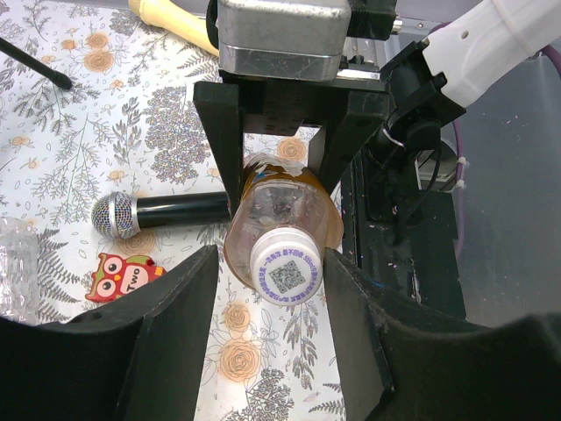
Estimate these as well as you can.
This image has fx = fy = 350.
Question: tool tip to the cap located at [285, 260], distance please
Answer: 0.013 m

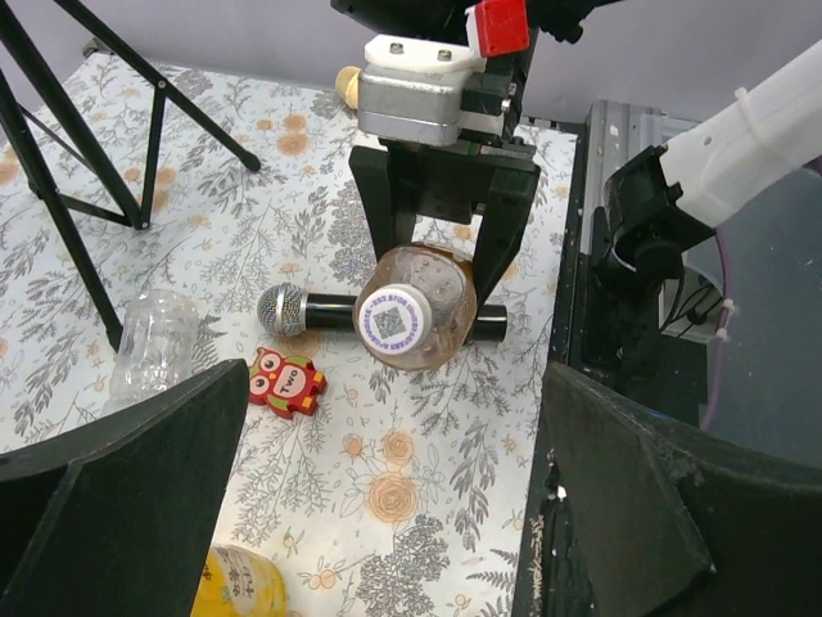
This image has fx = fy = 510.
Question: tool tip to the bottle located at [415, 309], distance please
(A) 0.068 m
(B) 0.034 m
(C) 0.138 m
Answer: A

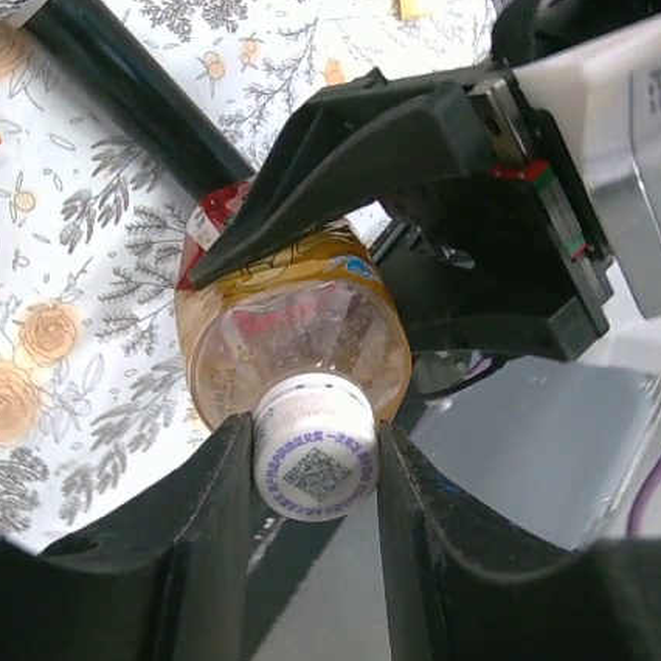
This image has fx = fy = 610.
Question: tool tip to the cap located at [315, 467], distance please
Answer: 0.013 m

